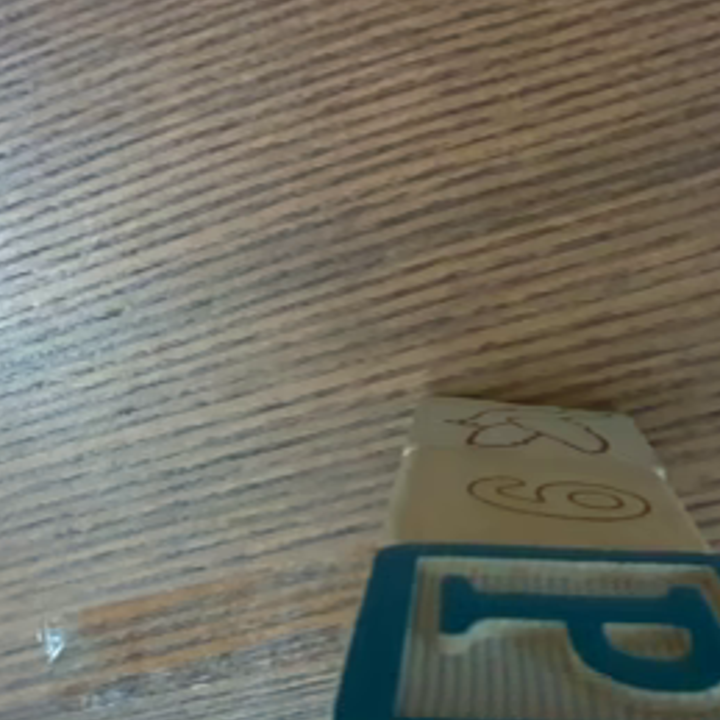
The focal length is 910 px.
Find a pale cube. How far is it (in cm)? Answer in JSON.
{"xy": [535, 468], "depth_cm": 9.8}
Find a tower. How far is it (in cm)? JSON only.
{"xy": [560, 565], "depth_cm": 6.8}
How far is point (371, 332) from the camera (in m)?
0.130
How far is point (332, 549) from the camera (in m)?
0.140
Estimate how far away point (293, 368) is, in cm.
13.2
